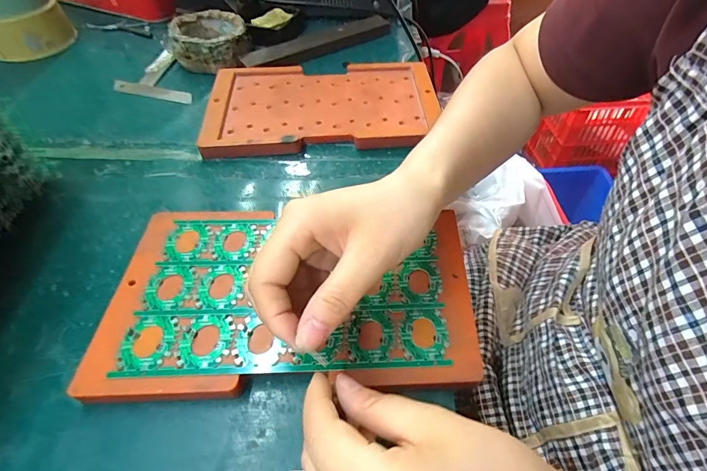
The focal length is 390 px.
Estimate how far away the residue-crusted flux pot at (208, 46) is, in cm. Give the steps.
Endpoints: (166, 42), (250, 42)
Real span ≈ 10.3 cm
Apparent span = 250 - 166 = 84 px
Depth = focal length * real span / apparent span = 390 * 10.3 / 84 = 47.8 cm
